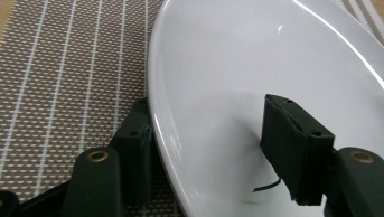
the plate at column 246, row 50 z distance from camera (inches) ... 5
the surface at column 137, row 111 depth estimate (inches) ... 3
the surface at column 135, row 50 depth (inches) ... 5
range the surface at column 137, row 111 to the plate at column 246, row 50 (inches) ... 3
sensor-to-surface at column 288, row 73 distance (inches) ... 6
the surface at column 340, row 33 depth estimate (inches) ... 7
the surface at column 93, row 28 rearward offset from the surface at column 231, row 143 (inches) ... 1
